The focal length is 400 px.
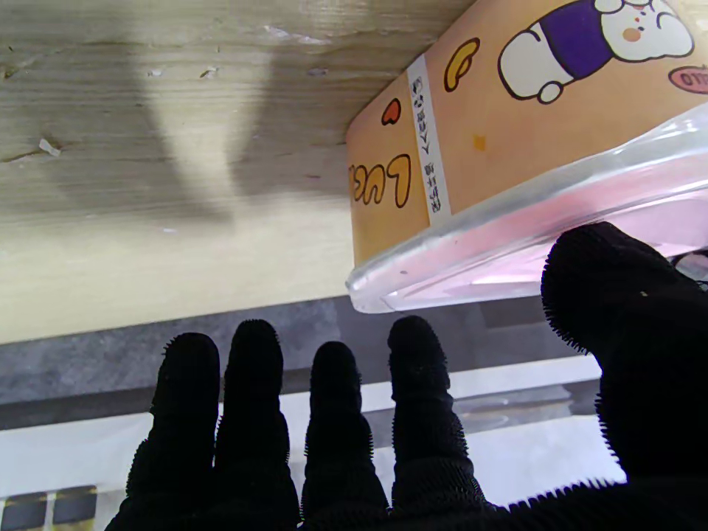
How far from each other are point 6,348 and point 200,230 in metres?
0.322

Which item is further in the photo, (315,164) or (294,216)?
(294,216)

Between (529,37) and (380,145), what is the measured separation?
0.047 meters

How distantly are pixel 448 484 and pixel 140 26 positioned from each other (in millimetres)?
126

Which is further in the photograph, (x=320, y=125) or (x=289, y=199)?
(x=289, y=199)

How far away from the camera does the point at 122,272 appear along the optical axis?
9.66 inches

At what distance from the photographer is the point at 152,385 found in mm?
391

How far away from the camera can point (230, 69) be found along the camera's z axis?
0.344ft

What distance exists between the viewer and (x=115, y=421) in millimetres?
374

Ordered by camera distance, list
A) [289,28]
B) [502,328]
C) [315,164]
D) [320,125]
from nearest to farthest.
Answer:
[289,28] → [320,125] → [315,164] → [502,328]

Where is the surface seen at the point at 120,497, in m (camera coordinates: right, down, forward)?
(-0.207, 0.206, 0.354)

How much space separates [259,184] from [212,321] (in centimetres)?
29.3

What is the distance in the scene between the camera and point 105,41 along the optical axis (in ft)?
0.294

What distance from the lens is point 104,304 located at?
0.311 metres

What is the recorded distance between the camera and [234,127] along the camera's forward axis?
0.422 ft

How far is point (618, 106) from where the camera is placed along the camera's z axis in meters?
0.081

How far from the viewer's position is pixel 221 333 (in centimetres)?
41.9

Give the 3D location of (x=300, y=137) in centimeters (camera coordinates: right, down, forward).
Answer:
(-1.9, -4.5, 14.1)

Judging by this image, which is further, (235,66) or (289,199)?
(289,199)

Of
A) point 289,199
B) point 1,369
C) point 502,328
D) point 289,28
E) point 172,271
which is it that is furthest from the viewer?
point 502,328

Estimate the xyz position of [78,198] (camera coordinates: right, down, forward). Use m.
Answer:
(-0.105, -0.025, 0.153)

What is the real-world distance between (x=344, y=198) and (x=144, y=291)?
184mm

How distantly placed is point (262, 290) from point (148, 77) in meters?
0.273
